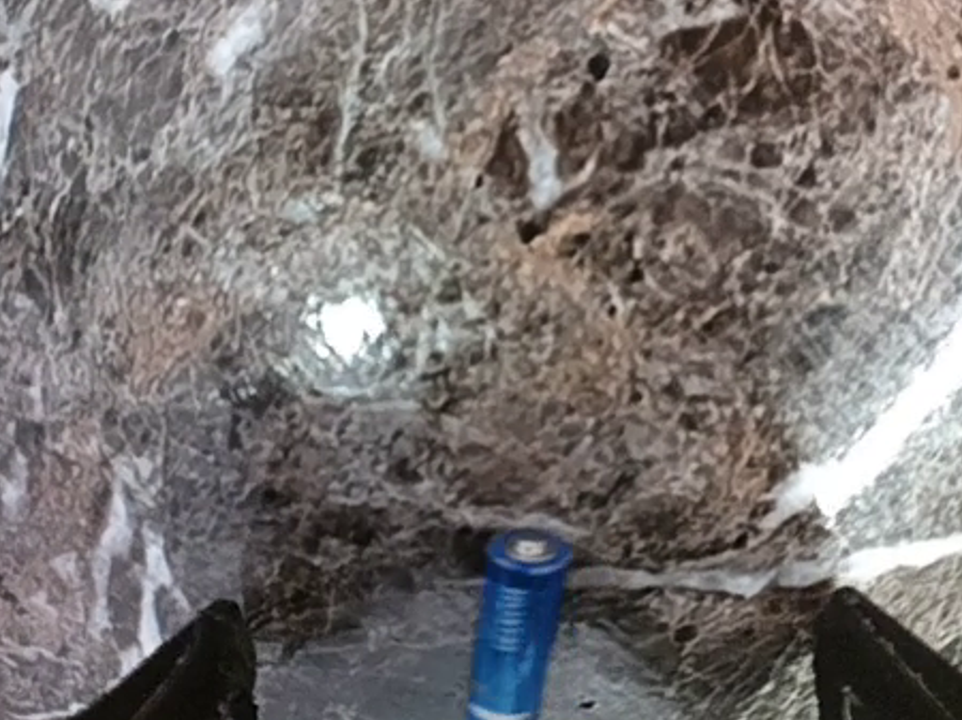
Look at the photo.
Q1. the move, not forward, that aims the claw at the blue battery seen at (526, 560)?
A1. Left: 2 millimeters, up: 14 millimeters.

